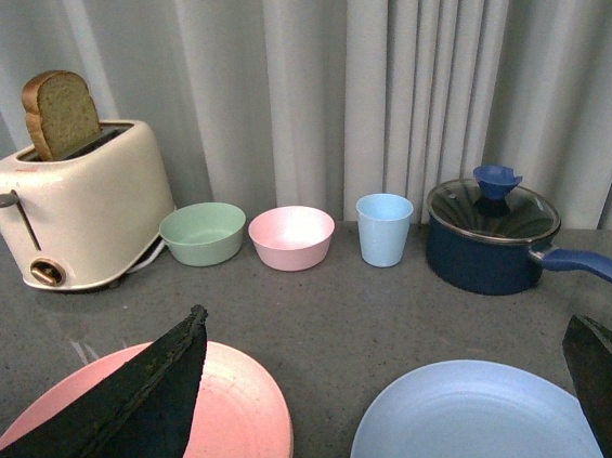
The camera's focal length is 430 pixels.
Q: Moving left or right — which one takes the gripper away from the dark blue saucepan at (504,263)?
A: left
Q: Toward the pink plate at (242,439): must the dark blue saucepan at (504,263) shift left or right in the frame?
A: left
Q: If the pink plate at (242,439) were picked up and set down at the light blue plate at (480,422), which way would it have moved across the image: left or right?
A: right
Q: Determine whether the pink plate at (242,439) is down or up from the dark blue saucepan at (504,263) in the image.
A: down
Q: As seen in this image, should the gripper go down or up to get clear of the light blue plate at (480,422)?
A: up
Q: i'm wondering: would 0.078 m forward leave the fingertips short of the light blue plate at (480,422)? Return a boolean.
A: true
